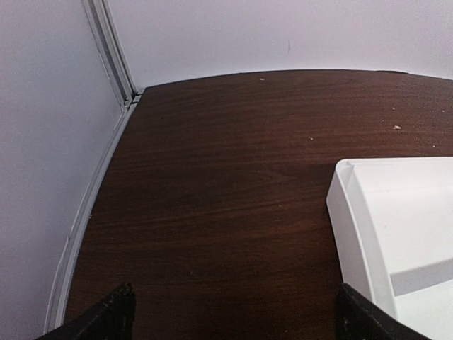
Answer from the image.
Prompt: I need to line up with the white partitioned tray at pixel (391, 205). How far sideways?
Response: 13.7cm right

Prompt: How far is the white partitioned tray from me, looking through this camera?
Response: approximately 17.7cm

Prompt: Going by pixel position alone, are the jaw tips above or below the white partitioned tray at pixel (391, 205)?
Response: below

